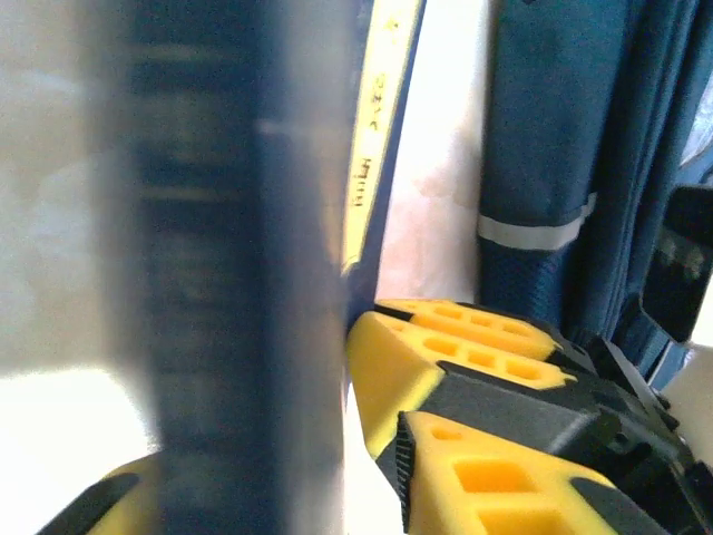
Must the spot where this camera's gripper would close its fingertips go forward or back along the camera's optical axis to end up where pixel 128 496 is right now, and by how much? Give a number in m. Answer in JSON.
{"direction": "back", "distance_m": 0.035}

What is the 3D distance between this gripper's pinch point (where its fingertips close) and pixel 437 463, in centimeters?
2.9

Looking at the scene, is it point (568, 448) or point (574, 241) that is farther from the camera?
point (574, 241)

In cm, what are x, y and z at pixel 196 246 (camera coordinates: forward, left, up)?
(10.7, 3.7, 0.6)

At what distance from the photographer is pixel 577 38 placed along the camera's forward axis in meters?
0.148

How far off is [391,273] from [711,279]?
97mm

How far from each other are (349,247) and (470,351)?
4.9 cm

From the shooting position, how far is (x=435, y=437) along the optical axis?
0.078 meters

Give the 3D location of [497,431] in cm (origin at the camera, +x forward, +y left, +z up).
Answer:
(10.7, -3.6, -3.9)

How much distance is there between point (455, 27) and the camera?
0.158 m

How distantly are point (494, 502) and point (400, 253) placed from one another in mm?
119

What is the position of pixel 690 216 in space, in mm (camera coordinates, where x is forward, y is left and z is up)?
(126, -99, 16)

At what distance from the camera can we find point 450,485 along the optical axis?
0.062 m

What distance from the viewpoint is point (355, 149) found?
0.420 feet

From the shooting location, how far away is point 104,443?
0.106 m

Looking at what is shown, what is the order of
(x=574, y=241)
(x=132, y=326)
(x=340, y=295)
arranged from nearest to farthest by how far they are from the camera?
(x=132, y=326) < (x=340, y=295) < (x=574, y=241)

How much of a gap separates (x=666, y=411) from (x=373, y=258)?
9.7cm

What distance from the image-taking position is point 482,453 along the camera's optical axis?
2.80 inches

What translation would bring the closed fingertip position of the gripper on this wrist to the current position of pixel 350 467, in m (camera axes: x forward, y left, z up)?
(0.094, 0.000, -0.050)

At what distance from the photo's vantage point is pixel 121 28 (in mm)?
85

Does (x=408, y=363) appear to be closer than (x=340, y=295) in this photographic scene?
Yes

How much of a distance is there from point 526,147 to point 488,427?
0.112 metres

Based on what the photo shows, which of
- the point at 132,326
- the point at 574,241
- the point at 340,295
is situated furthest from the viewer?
the point at 574,241

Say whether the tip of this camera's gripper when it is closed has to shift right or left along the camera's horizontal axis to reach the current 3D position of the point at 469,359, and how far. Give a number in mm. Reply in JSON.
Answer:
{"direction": "right", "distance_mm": 33}

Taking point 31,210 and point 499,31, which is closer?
point 31,210

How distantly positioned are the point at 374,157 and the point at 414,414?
0.077m

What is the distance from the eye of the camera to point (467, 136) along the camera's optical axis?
18.3cm
